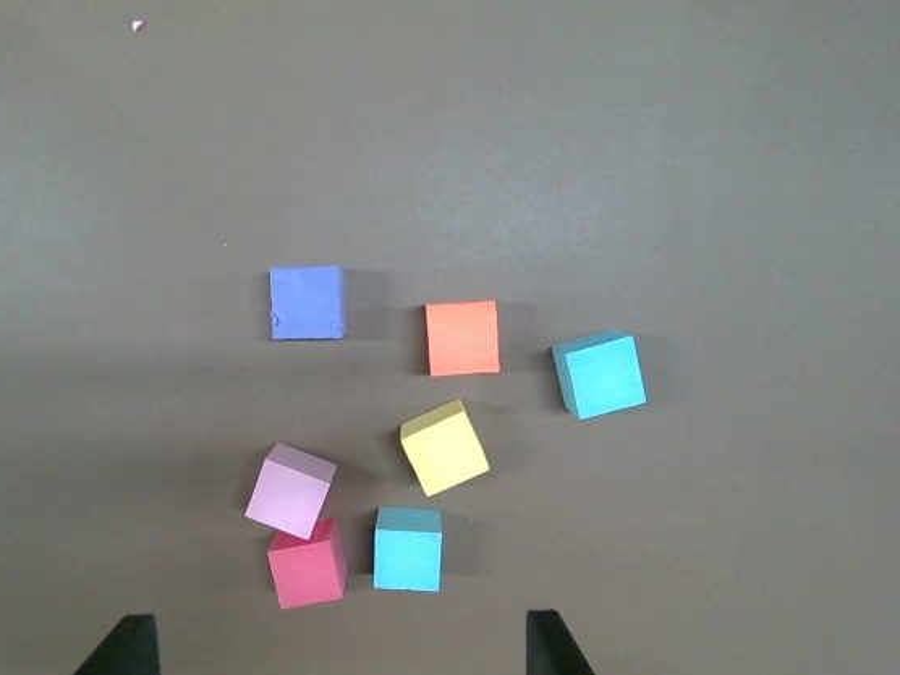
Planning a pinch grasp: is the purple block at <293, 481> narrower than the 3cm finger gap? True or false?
False
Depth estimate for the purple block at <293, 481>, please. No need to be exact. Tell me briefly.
That's 56cm.
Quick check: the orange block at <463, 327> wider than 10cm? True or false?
False
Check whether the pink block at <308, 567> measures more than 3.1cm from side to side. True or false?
True
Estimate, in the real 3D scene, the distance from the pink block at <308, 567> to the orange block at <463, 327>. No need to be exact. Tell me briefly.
Roughly 26cm in a straight line.
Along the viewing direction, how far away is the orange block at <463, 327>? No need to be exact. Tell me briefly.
53cm, roughly.
